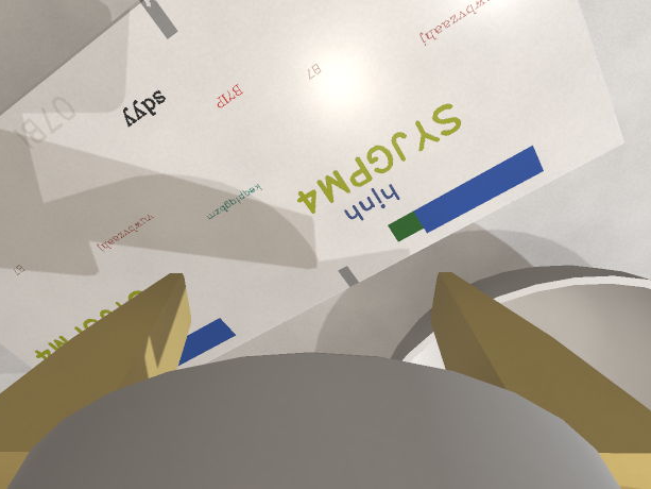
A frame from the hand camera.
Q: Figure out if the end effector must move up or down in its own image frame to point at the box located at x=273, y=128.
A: Up.
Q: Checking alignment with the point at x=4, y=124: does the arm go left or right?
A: Left.
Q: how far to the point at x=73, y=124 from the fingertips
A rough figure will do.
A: About 8cm.
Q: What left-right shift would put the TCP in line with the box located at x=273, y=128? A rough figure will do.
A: 1cm left.
